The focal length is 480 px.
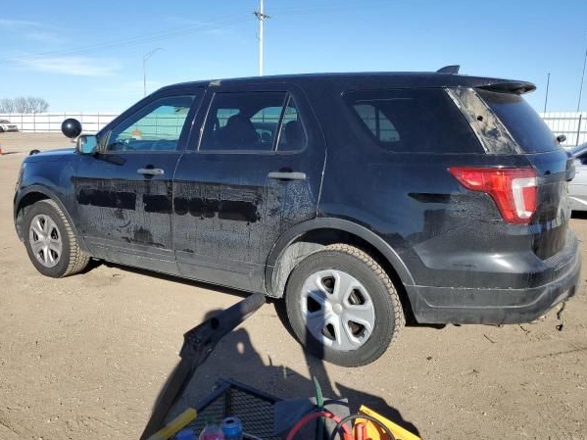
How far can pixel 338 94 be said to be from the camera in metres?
3.17

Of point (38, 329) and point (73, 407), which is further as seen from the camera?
point (38, 329)

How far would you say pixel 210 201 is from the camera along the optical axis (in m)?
3.51

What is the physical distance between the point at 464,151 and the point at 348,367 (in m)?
1.54

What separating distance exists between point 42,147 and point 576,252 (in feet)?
81.3

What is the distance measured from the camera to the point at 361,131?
9.97ft

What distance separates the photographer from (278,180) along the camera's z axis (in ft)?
10.6

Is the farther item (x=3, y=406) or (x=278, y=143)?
(x=278, y=143)

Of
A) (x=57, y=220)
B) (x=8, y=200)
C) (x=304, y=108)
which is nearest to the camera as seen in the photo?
(x=304, y=108)

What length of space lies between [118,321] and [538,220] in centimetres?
306

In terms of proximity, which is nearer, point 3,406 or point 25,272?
point 3,406

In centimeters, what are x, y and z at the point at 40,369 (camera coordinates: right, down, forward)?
(-159, 94, 302)

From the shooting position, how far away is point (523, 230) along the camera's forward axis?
2.63 metres

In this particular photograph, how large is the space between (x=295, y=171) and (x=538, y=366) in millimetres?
2039

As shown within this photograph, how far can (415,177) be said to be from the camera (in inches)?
110

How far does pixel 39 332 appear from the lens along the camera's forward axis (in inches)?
139

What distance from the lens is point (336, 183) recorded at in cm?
302

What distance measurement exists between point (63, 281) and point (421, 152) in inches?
144

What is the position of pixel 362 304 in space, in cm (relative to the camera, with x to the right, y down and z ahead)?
(44, 54, 306)

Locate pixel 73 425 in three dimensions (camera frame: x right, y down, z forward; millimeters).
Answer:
(-1142, 1065, 2489)

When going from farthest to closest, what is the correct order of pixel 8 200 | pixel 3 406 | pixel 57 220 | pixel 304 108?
pixel 8 200
pixel 57 220
pixel 304 108
pixel 3 406

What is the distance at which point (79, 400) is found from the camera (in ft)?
8.90

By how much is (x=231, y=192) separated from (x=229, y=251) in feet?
1.42
